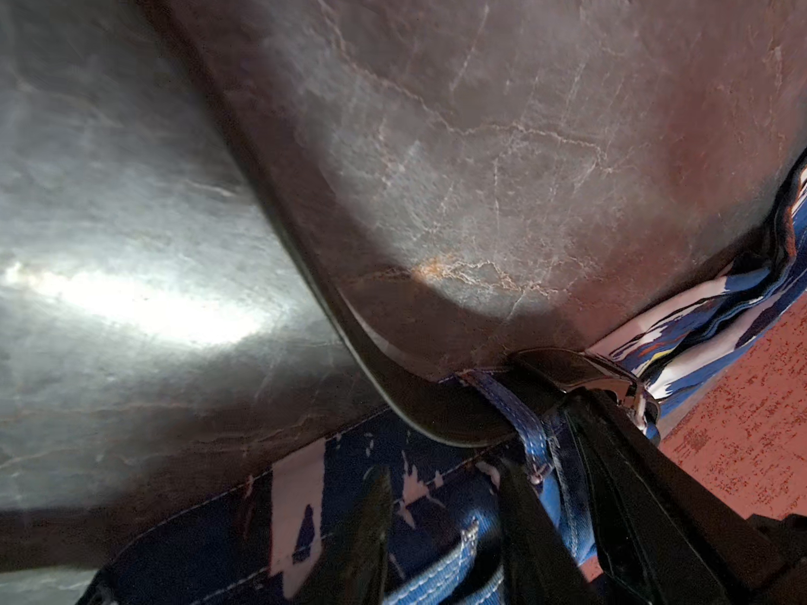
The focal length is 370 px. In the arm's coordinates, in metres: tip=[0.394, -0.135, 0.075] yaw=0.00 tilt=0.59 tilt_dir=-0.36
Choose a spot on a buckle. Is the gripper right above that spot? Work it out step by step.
Buckle: pixel (621, 388)
Where the gripper would land: (358, 331)
Gap right in the picture: about 0.130 m
Gap up in the picture: about -0.076 m
Picture right, in the arm's axes = (cos(yaw), sin(yaw)) = (cos(0.00), sin(0.00)) = (1.000, 0.000)
Picture up, in the arm's axes = (-sin(yaw), cos(yaw)) = (0.000, 1.000)
Move = gap right * picture right + gap up * picture up = 0.130 * (1.000, 0.000) + (-0.076) * (0.000, 1.000) = (0.130, -0.076) m
Target = tip + move = (0.394, -0.135) + (0.130, -0.076) = (0.524, -0.211) m
Length of the move = sqrt(0.130^2 + (-0.076)^2) = 0.151 m
Lined up (within 0.02 m)? 0.151 >= 0.02, so no
